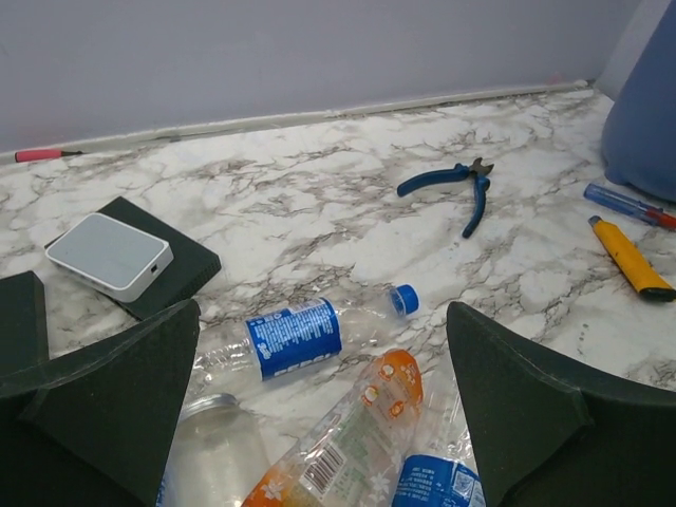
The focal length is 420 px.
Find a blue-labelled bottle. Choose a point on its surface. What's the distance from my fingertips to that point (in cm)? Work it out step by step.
Where the fingertips would meet: at (322, 311), depth ≈ 14.9 cm
Blue-labelled bottle: at (273, 343), depth ≈ 35.1 cm
Forward = object depth - fingertip depth = 35.1 - 14.9 = 20.2 cm
Right of the fingertips ≈ -5.1 cm
Down from the fingertips ≈ 5.3 cm
Distance = √(forward² + right² + down²) = √(20.2² + (-5.1)² + 5.3²) = 21.5 cm
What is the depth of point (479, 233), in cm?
52.5
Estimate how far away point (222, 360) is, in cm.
39.8
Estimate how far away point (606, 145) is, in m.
0.61
